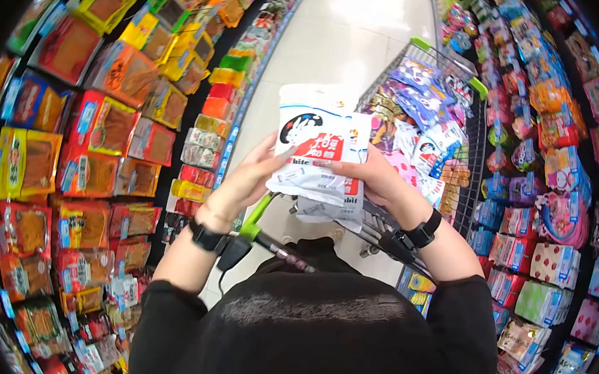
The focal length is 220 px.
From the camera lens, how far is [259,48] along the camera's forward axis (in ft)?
4.333

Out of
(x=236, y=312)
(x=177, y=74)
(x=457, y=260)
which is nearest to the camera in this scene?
(x=236, y=312)

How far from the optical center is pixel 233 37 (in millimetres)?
1232

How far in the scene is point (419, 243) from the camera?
298mm

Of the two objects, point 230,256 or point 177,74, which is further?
point 177,74

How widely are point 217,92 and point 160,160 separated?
55.6 centimetres

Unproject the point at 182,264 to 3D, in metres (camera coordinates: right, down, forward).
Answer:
(-0.181, 0.115, 0.288)

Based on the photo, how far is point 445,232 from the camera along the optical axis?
11.03 inches

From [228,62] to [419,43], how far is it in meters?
1.139

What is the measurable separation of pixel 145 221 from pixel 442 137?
4.699ft

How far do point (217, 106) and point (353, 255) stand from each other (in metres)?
1.247

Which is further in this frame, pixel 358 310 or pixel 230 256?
pixel 230 256

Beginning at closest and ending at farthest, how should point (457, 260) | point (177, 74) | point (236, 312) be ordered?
point (236, 312) < point (457, 260) < point (177, 74)

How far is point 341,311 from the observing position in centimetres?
21.8

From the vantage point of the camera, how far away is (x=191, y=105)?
1155mm

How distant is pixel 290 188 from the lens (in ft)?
1.069

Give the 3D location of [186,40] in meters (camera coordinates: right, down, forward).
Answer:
(-0.560, -0.740, 0.804)

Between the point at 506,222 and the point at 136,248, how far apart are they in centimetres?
174.5

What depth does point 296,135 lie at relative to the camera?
306mm

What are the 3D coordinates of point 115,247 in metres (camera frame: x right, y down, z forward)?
(-0.851, 0.260, 0.715)

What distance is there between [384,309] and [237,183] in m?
0.254

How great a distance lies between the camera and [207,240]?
0.306m
